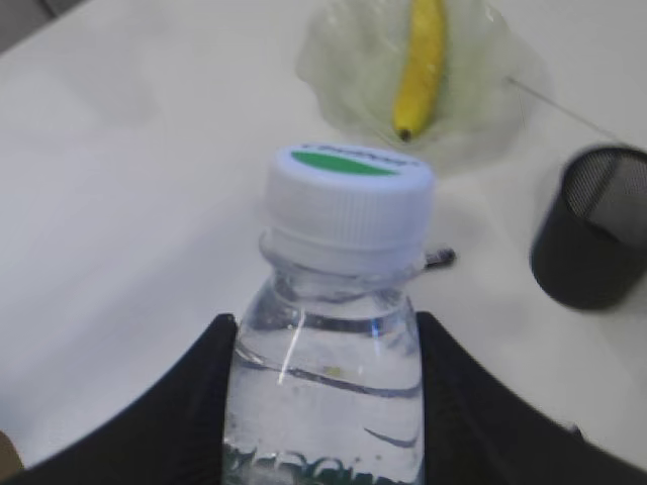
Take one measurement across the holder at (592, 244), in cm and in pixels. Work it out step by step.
True size ≈ 12.8 cm
Edges: (588, 148), (588, 310)
Size in the image = 310 − 148 = 162 px
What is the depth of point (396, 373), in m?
0.102
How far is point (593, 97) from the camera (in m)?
0.524
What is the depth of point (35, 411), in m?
0.423
